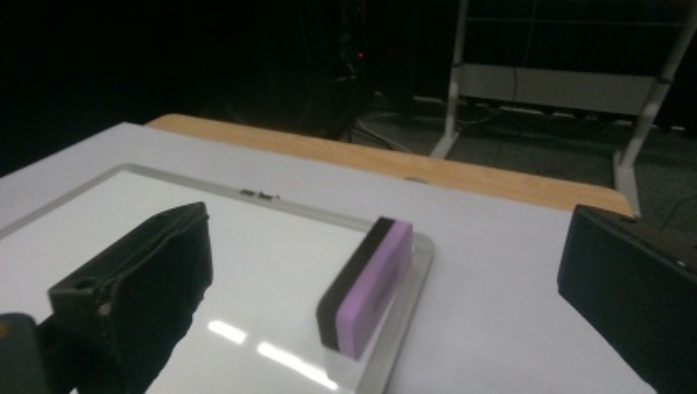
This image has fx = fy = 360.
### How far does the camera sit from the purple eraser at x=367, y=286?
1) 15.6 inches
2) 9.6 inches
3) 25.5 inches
2

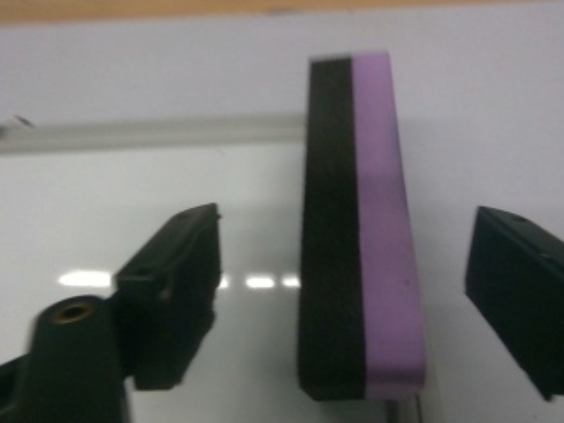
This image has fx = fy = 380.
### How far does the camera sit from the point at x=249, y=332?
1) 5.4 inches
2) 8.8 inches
1

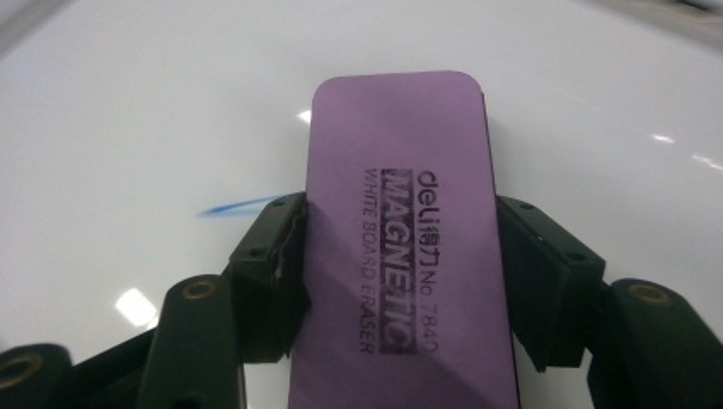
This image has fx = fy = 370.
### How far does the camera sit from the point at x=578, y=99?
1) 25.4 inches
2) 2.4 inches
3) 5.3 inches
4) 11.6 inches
3

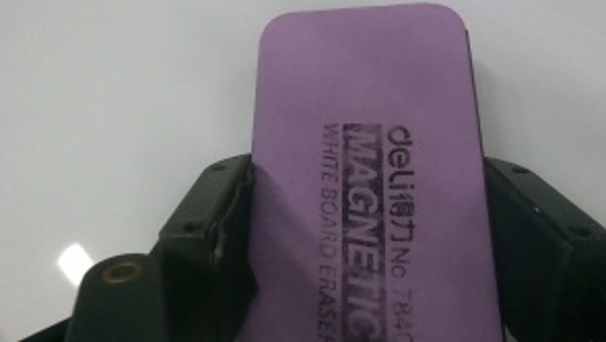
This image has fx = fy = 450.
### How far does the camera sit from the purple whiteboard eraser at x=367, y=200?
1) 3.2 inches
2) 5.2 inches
1

